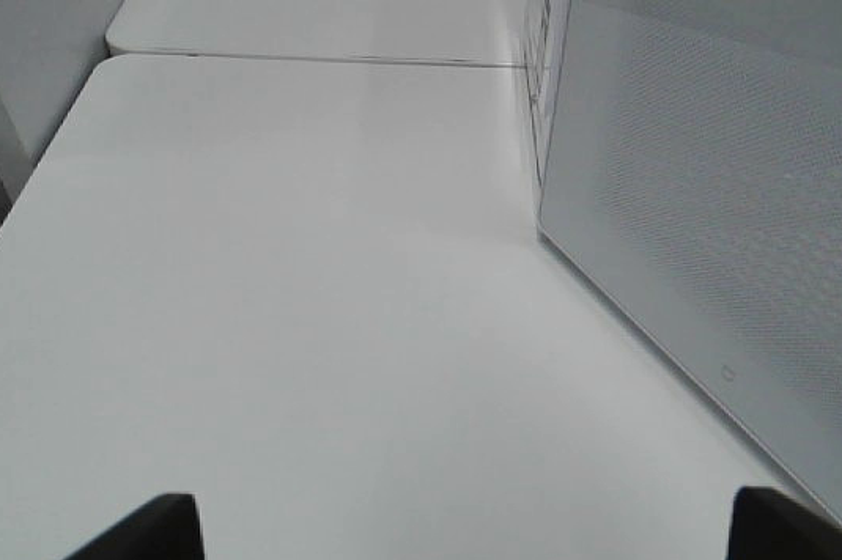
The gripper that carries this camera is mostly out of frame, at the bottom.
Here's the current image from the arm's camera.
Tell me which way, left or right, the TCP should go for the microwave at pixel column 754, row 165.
right
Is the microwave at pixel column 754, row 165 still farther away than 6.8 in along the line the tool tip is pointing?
yes
